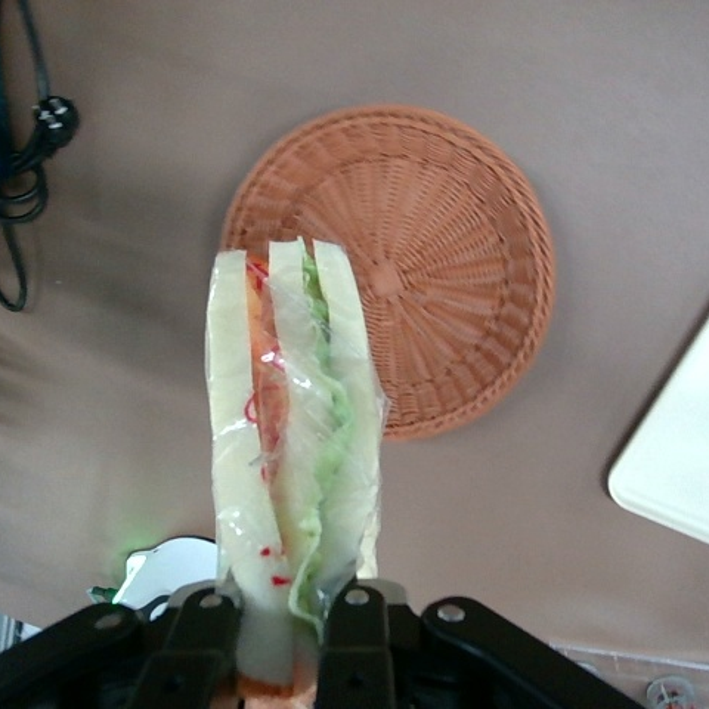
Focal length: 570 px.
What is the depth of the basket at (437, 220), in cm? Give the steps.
True size ≈ 28.2 cm
Edge pixels: (302, 128), (517, 378)
Size in the image = √((517 − 302)² + (378 − 128)²) = 330 px
Depth = focal length × true size ÷ size in the image = 570 × 28.2 ÷ 330 = 48.7 cm
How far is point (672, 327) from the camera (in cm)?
53.0
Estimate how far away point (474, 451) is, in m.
0.605
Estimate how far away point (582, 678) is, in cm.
9.0
